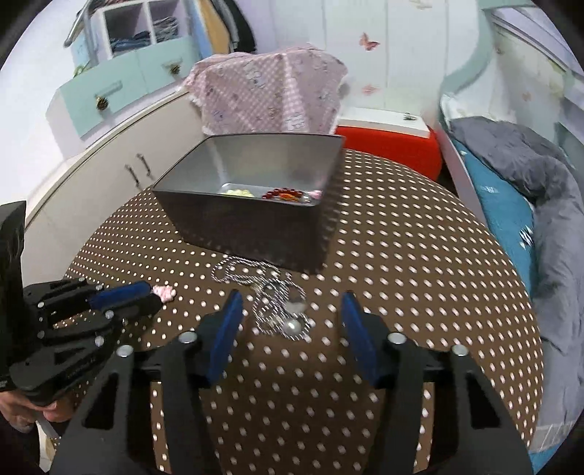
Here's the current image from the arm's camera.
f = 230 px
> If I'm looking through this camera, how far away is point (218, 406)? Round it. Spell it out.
eleven centimetres
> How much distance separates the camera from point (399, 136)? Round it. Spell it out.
one hundred seven centimetres
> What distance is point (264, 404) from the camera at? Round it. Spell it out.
eleven centimetres
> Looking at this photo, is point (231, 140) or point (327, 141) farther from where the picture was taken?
point (231, 140)
